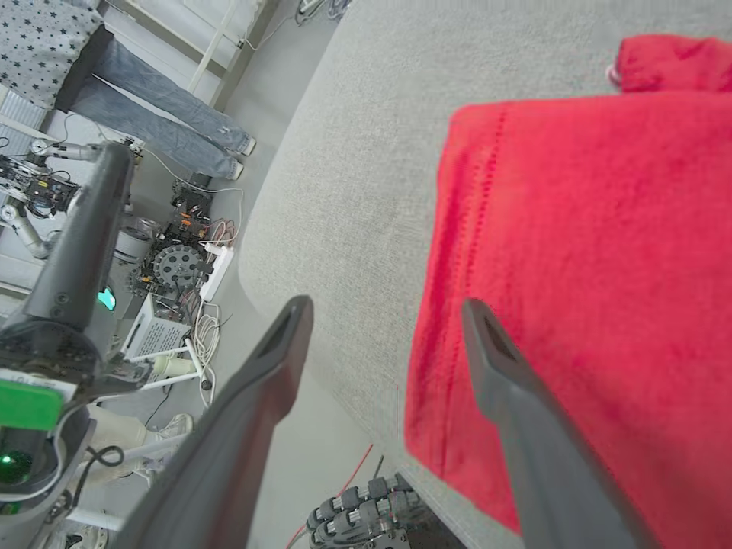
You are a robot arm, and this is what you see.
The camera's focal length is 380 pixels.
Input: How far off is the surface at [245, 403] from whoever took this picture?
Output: Depth: 6.9 cm.
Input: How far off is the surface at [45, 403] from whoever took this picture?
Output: Depth: 16.4 cm.
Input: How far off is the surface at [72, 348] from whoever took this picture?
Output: Depth: 17.9 cm.
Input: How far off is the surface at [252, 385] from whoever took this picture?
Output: Depth: 7.4 cm.
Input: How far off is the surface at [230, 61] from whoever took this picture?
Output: Depth: 219.0 cm.
